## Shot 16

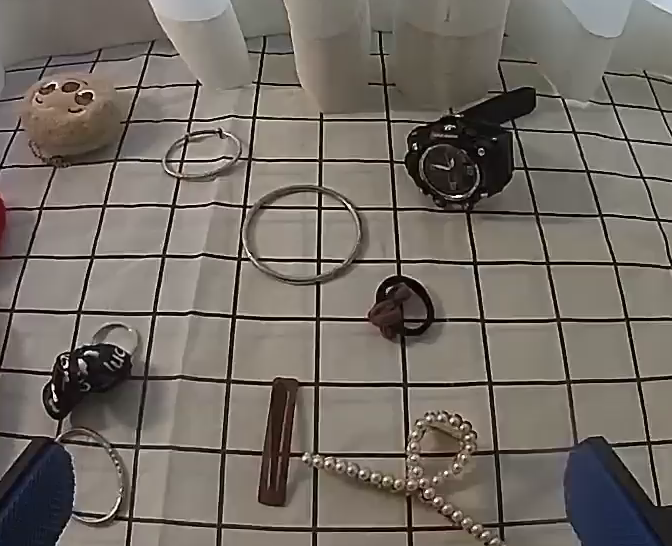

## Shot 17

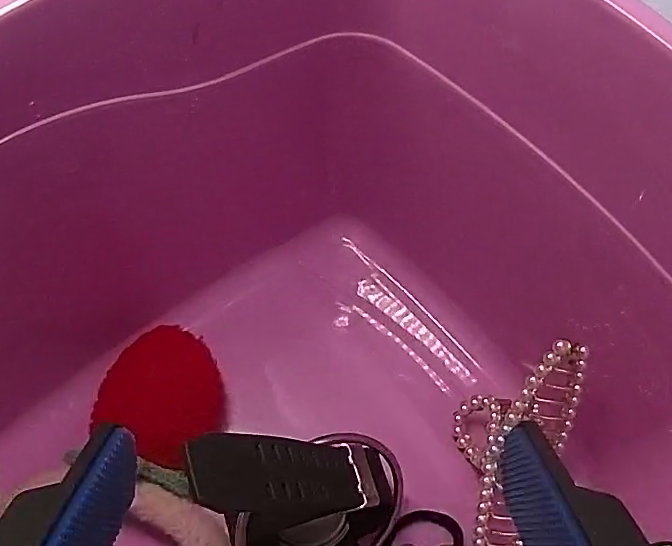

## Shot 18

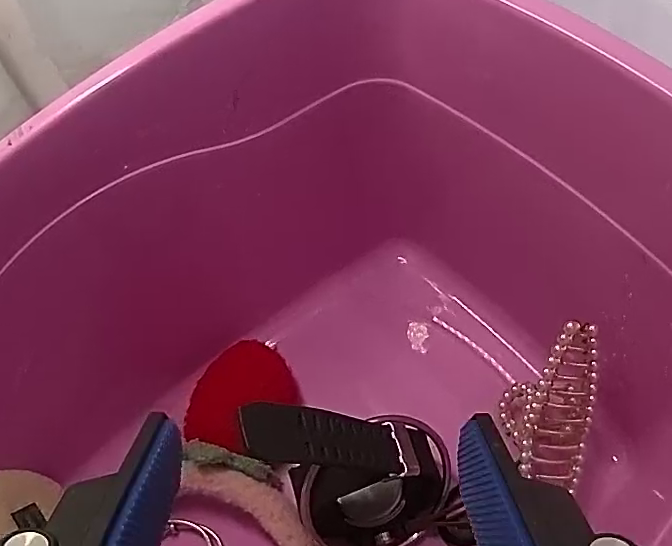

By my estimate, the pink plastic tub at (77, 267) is 0.25 m from the camera.
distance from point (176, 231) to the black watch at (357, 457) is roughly 0.13 m
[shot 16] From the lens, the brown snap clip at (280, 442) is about 0.30 m away.
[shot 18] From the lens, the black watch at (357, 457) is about 0.22 m away.
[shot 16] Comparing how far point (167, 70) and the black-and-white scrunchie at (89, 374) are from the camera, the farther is point (167, 70).
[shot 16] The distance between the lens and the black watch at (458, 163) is 0.36 m.
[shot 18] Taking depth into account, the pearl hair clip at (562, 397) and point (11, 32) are 0.42 m apart.
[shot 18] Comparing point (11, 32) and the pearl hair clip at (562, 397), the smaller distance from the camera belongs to the pearl hair clip at (562, 397).
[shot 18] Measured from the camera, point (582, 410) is 0.26 m away.
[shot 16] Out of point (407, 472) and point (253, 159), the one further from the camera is point (253, 159).
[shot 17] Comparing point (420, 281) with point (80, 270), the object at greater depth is point (420, 281).
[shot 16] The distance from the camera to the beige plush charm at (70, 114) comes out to 0.38 m.
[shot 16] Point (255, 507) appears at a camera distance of 0.29 m.
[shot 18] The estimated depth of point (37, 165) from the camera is 0.21 m.
